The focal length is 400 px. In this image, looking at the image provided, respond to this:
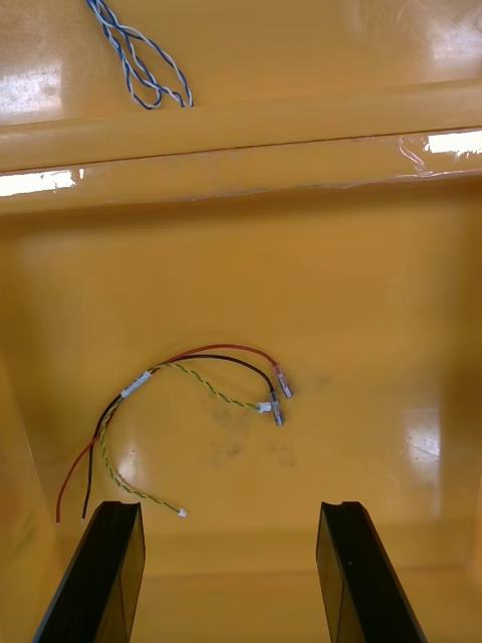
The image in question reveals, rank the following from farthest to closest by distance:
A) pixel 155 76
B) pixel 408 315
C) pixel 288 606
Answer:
pixel 288 606 > pixel 408 315 > pixel 155 76

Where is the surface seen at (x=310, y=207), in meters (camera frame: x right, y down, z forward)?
(0.042, -0.060, 0.210)

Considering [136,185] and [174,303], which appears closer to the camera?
[136,185]

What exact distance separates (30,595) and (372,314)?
0.281 metres

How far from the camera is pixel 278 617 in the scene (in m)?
0.265

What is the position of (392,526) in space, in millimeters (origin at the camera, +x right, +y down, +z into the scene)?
(112, 144, 275)

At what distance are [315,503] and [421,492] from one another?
71 mm

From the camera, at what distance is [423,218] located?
211 mm

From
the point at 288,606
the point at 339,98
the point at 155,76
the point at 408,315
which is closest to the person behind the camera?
the point at 339,98

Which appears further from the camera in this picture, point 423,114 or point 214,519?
point 214,519

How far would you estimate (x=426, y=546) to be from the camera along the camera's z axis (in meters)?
0.280

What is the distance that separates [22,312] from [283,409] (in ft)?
0.551

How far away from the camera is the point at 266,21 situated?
18.4cm

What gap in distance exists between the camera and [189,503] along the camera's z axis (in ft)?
0.895

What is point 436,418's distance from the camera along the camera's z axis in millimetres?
248

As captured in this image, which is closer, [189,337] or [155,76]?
[155,76]

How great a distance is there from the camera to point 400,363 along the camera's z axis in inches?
9.33

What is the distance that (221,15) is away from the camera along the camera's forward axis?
0.183 metres

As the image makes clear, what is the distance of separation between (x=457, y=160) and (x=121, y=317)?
181 mm

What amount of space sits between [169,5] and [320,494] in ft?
0.959

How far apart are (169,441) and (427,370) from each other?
16.7cm

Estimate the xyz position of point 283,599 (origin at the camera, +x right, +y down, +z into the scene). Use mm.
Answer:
(36, 195, 275)

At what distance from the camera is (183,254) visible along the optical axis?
22.0 centimetres
